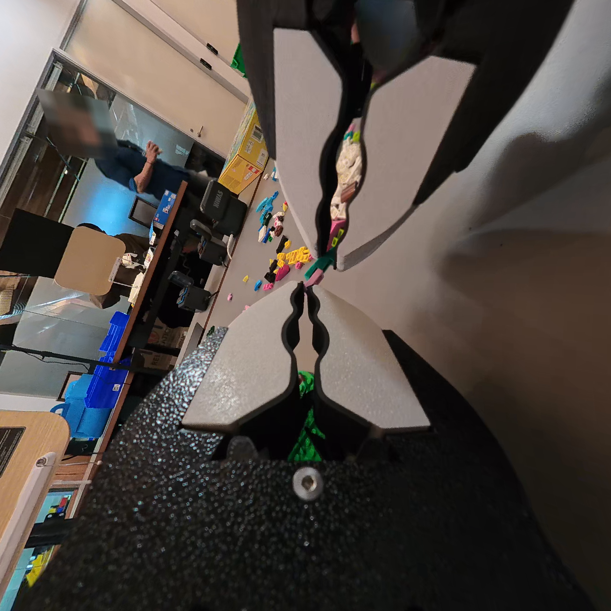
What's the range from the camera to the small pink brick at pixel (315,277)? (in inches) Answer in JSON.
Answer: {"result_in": 5.6}
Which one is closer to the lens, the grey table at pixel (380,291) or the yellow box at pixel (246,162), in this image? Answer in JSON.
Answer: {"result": "grey table"}
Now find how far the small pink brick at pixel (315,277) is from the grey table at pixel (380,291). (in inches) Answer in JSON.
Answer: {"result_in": 2.1}
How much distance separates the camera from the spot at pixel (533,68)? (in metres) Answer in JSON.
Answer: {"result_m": 0.067}
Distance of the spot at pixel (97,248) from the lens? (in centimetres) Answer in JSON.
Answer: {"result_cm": 140.4}
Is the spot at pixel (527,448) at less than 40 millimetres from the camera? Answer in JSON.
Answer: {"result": false}
